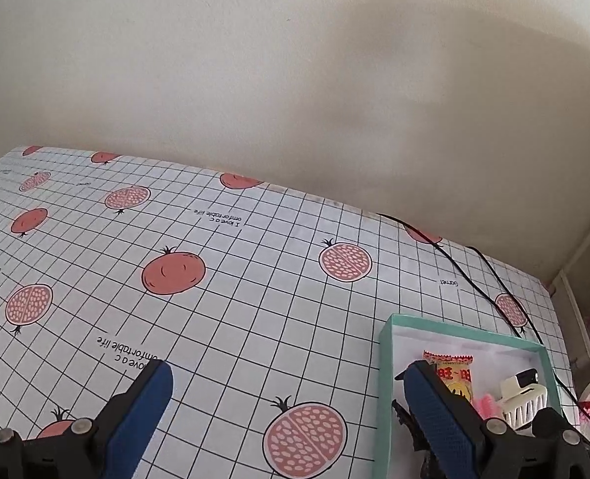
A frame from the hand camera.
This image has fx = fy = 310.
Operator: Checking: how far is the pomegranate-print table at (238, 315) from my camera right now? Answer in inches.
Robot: 11.1 inches.
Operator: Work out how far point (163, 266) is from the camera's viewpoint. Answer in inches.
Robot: 12.3 inches.
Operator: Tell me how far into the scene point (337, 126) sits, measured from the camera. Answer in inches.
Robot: 18.3 inches.
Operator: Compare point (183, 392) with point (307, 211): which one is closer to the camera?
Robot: Point (183, 392).
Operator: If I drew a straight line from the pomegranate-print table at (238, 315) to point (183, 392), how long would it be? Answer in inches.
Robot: 3.7 inches.
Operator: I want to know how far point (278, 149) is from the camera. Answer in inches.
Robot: 20.2 inches.
